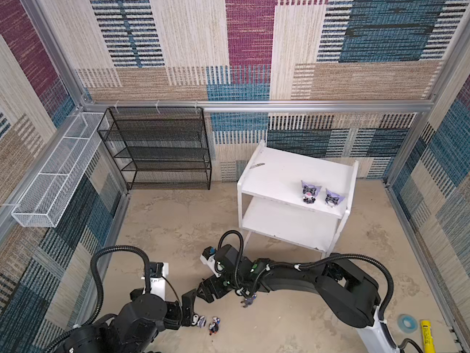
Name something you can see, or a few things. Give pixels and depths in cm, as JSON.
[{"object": "purple hood Kuromi figure", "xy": [331, 199], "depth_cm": 68.0}, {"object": "black wire mesh shelf", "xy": [155, 152], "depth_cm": 114.0}]
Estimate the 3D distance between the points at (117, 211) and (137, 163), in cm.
23.2
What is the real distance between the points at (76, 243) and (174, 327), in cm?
55.4
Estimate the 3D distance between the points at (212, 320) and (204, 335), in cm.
4.6
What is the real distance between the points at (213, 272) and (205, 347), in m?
0.22
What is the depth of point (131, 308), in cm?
45.2
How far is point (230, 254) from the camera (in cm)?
72.7
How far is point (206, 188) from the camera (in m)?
1.11
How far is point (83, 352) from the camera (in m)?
0.43
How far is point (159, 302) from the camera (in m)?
0.49
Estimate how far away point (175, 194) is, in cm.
120.4
